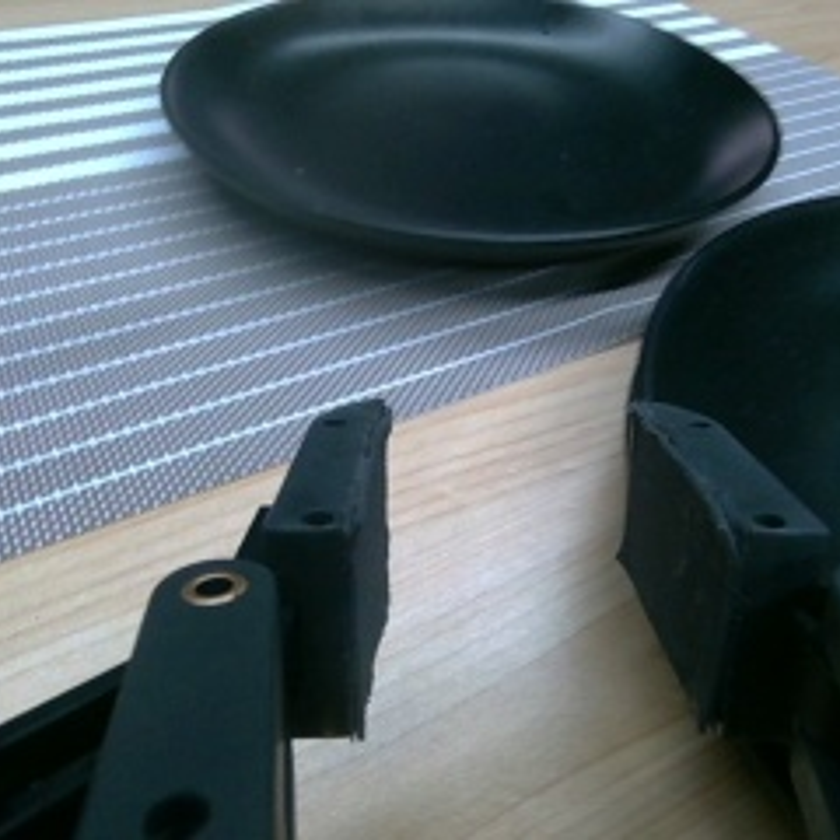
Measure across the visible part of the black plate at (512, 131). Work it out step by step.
Actual size ≈ 19.7 cm
Edges: (176, 129), (775, 129)
Size in the image = 775 − 176 = 599 px
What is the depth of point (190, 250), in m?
0.229
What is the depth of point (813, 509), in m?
0.168
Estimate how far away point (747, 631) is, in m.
0.074
